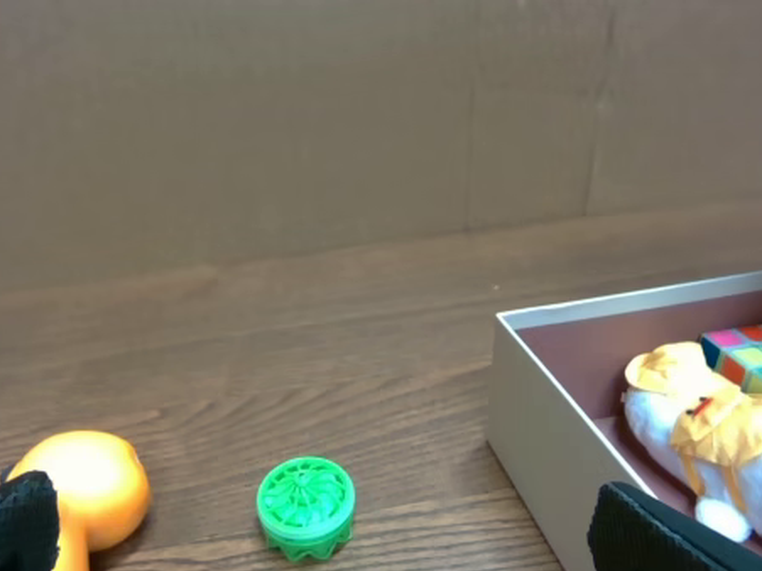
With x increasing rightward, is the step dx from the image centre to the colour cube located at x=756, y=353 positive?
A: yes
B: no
A: yes
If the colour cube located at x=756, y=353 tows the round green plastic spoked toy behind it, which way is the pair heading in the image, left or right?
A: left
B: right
B: right
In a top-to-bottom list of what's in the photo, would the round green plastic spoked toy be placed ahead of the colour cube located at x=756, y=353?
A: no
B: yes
A: no
